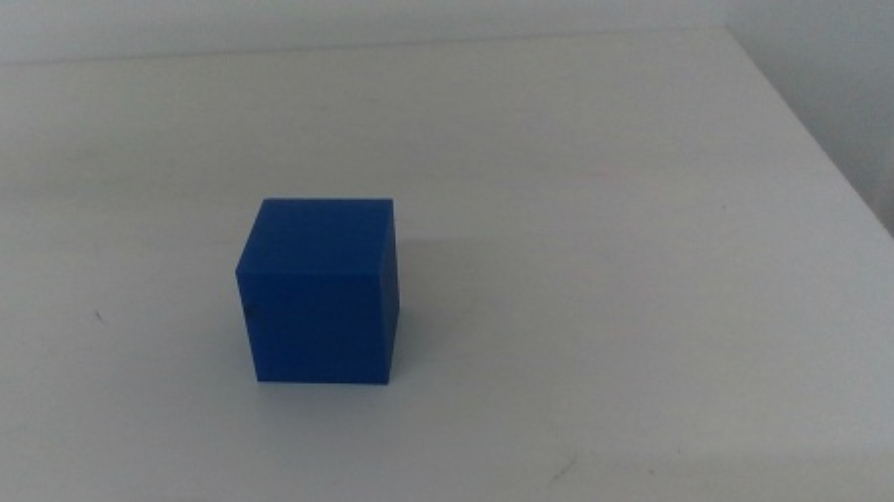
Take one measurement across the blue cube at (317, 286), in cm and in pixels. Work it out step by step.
Physical size ≈ 7.0 cm
Edge pixels: (317, 198), (317, 382)
Size in pixels = 382 - 198 = 184 px
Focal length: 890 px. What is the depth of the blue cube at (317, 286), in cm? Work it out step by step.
Depth = focal length × physical size / size in pixels = 890 × 7.0 / 184 = 33.9 cm
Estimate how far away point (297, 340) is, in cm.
32.6
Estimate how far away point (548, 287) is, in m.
0.376
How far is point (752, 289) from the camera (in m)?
0.364
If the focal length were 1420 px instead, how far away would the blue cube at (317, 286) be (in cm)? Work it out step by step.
Depth = focal length × physical size / size in pixels = 1420 × 7.0 / 184 = 54.0 cm
